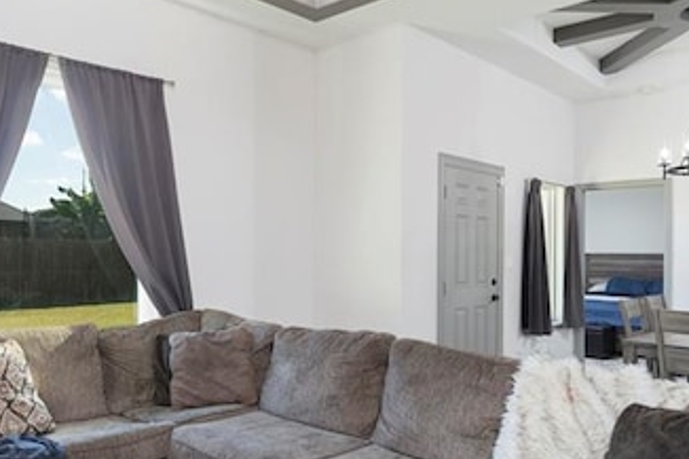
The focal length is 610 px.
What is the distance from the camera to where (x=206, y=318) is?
3733 millimetres

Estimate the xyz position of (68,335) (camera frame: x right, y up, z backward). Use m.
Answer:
(-1.48, -0.57, -3.13)

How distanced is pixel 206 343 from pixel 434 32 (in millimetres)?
2968

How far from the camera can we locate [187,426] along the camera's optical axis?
284 centimetres

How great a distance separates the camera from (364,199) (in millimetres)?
4643

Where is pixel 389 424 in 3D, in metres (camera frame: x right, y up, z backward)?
(0.19, -0.84, -2.59)

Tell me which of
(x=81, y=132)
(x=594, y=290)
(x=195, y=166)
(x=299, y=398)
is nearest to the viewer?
(x=299, y=398)

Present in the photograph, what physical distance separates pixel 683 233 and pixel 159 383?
205 inches

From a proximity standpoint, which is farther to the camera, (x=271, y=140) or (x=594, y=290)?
(x=594, y=290)

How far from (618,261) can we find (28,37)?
819 cm

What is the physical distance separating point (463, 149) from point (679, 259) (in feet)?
8.70

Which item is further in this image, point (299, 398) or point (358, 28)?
point (358, 28)

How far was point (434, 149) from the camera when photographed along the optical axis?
480 centimetres

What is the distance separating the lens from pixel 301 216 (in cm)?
490

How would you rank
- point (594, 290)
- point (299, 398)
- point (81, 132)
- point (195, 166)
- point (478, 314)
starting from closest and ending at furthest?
point (299, 398) → point (81, 132) → point (195, 166) → point (478, 314) → point (594, 290)

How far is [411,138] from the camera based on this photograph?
14.9ft

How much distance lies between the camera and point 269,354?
3327mm

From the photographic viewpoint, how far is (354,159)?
4.73 metres

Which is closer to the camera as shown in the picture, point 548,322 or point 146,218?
point 146,218

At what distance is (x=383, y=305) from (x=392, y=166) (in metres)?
1.02

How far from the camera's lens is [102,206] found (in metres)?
3.70

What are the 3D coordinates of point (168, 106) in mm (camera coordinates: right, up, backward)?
(-1200, 821, -4064)

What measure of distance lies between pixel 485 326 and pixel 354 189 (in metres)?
1.77
